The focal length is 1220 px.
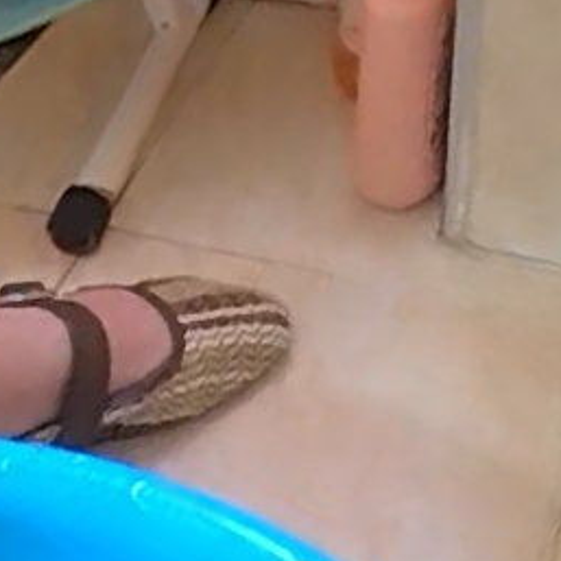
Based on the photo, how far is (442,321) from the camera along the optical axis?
68.5 centimetres

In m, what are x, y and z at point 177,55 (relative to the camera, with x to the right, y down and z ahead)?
(-0.073, -0.159, 0.852)

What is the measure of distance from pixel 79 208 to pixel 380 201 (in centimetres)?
17.8

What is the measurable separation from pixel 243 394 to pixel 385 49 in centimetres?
19.9

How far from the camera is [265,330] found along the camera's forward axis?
63.6 cm

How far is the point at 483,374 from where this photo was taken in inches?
25.48

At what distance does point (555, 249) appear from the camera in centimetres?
69.2

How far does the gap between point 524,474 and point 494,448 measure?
0.79 inches

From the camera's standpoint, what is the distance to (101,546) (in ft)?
1.249

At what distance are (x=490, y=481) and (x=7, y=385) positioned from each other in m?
0.233

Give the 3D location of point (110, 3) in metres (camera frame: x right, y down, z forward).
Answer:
(-0.121, -0.196, 0.851)

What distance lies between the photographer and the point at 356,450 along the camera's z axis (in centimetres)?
62.3

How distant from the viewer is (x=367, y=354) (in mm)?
668

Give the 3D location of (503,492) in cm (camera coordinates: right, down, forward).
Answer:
(10.7, 10.0, 59.5)

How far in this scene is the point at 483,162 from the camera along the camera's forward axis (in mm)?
679

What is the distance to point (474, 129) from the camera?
0.660 metres
